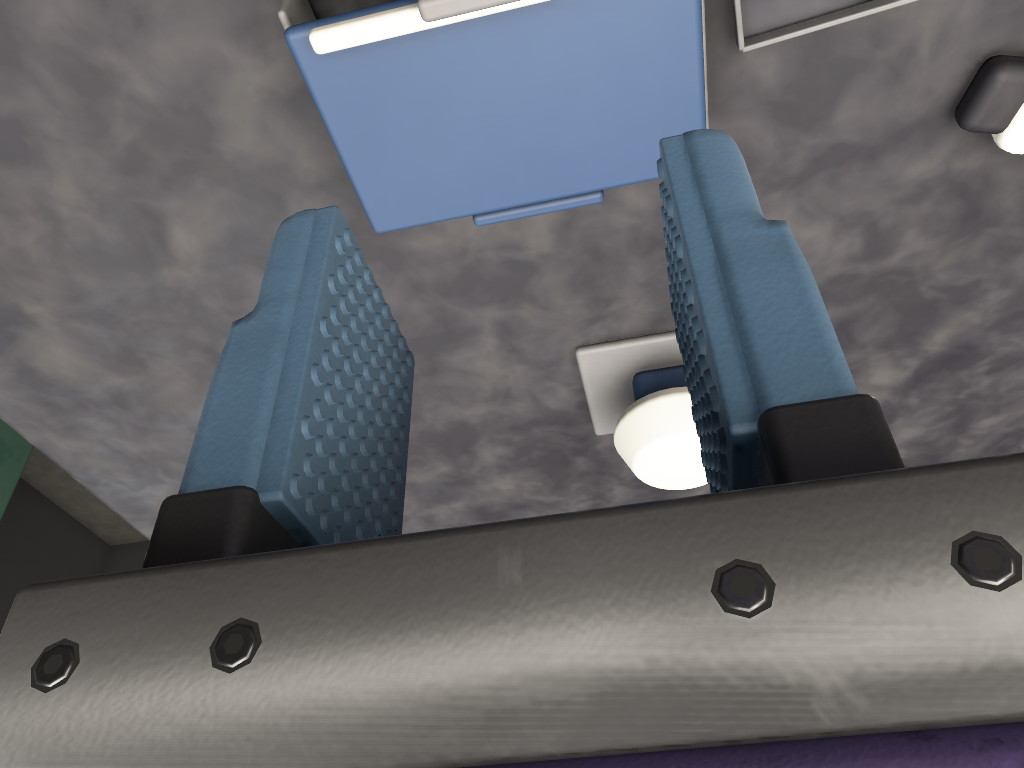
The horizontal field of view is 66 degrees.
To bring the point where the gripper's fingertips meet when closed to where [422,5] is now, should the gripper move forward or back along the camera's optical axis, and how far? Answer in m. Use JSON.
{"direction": "forward", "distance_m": 0.183}

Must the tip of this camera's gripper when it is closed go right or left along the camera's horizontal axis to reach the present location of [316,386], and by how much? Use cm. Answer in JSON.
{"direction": "left", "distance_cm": 2.6}

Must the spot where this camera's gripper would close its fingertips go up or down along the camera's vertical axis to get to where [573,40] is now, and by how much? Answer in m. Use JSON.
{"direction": "up", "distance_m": 0.128}

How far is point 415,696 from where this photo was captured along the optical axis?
62 millimetres

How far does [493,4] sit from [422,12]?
2.9 centimetres

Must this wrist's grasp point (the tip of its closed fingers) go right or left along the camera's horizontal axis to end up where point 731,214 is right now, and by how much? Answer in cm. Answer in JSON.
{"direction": "right", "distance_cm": 2.6}

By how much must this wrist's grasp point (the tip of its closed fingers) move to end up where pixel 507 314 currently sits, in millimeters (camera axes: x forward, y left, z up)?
(423, 4, 29)

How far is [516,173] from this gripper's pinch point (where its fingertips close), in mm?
272

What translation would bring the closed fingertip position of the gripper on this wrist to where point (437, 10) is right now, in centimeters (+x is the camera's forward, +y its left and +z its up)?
(18.5, 3.1, 13.0)

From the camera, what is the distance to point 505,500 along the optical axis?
0.75m

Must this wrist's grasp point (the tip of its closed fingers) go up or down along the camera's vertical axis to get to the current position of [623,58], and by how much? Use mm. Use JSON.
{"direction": "up", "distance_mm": 123}

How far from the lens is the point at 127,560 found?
7.446 feet

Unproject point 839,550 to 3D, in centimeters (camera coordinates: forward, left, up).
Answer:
(6.1, -2.6, -1.3)

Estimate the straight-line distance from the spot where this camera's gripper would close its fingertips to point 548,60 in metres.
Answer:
0.25

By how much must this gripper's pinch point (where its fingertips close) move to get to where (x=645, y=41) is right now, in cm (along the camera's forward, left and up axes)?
(20.8, -5.6, 12.8)

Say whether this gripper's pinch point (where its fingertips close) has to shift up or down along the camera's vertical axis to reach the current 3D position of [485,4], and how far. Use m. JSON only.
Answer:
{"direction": "up", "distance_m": 0.132}

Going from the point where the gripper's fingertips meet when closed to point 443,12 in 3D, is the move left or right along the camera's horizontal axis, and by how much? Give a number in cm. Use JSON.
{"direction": "left", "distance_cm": 2.9}

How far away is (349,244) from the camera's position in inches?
4.74
